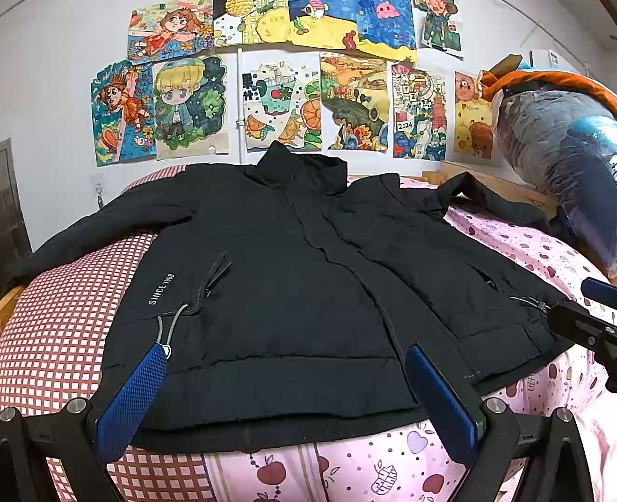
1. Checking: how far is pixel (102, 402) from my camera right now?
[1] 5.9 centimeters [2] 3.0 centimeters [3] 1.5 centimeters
[1] 5.9 centimeters
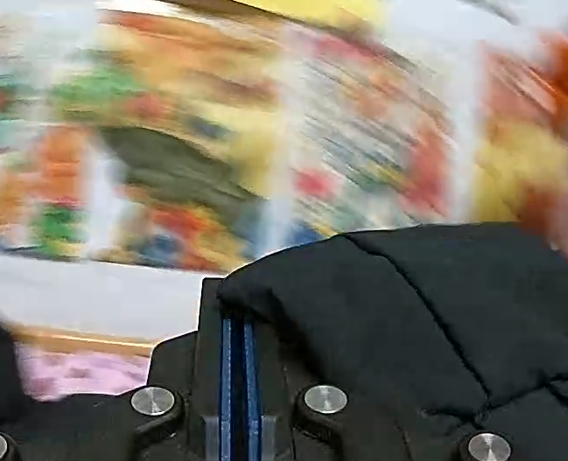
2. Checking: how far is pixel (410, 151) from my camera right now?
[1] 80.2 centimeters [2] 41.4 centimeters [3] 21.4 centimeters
[1] 80.2 centimeters
